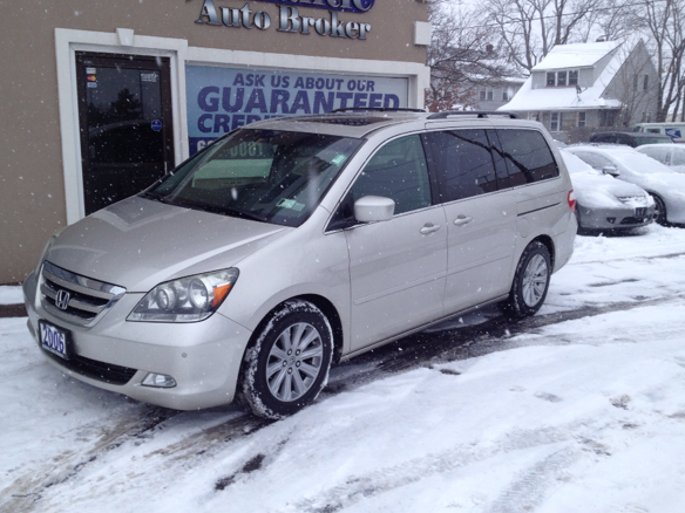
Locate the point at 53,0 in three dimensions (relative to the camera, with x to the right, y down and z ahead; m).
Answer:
(-3.07, -2.72, 7.11)

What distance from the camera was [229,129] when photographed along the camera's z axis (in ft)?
28.9

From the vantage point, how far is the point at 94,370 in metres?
3.79

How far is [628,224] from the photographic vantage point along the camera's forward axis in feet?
37.0

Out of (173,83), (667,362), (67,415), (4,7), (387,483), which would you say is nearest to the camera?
(387,483)

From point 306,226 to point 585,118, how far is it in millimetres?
44282

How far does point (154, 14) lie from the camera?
781 centimetres

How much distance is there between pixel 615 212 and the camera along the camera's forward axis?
11.2 metres

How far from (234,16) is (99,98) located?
6.62 ft

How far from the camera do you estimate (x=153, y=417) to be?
4.09 meters

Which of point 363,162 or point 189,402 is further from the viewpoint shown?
point 363,162

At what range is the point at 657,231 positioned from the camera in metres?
11.9

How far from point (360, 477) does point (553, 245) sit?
376 centimetres

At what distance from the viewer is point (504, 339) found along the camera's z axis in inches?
225

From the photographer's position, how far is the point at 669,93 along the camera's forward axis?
4161cm

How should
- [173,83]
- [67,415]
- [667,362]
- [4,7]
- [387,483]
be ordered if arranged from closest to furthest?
[387,483] → [67,415] → [667,362] → [4,7] → [173,83]

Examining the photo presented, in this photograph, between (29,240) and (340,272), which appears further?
(29,240)

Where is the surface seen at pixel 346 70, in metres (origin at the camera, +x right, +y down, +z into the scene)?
(0.06, -2.65, 9.58)

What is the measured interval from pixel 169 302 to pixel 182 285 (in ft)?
0.38

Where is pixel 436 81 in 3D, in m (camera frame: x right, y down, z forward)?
(2.99, -5.56, 21.32)

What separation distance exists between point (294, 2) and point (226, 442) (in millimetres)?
6716

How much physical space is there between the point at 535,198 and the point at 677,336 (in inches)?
65.7
